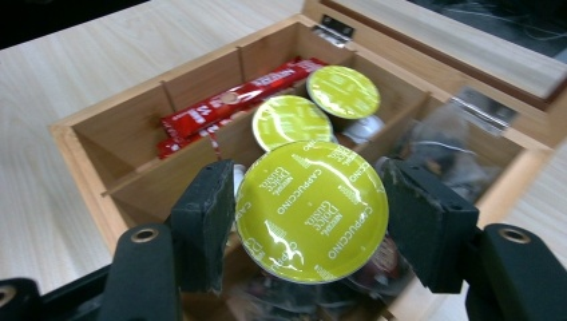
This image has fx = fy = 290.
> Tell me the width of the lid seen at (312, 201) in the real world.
4.6 centimetres.
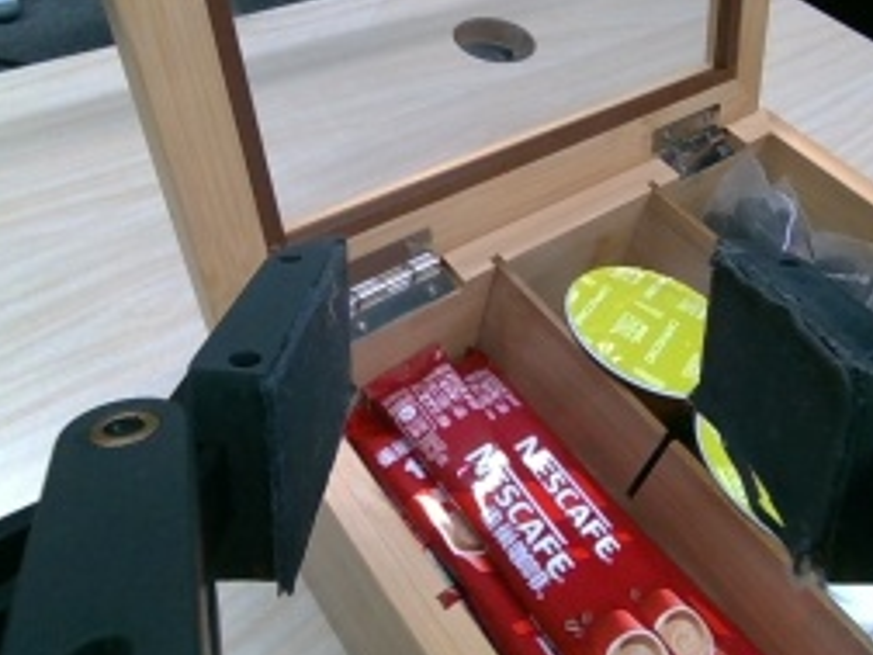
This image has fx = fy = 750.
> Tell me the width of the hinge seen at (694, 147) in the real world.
2.0 centimetres.
